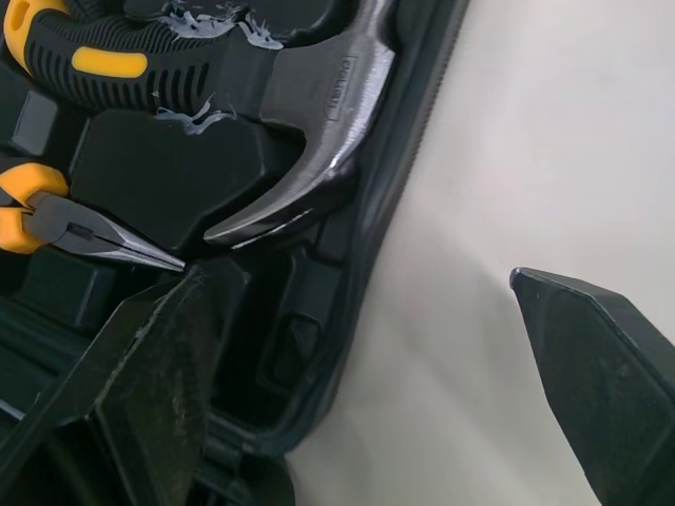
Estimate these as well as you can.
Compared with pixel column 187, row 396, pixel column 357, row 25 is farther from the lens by 4.7cm.
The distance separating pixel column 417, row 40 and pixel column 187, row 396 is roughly 11.2cm.
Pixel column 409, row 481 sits 12.2cm from the camera.
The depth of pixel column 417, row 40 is 12.0cm.
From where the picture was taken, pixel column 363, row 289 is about 11.9cm away.
